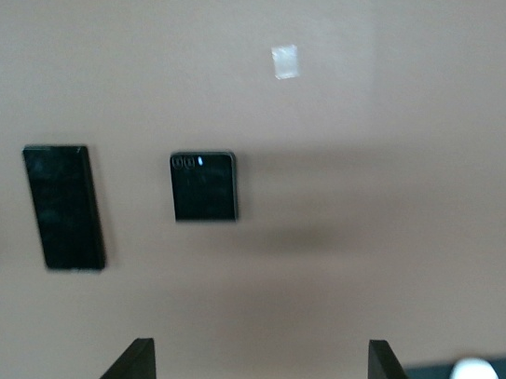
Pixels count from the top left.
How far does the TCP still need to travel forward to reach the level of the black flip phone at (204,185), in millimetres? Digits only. 258
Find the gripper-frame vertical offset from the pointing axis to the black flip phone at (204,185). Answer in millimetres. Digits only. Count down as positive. -70
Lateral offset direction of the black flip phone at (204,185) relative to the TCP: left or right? left
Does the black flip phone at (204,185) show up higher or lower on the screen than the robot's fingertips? higher
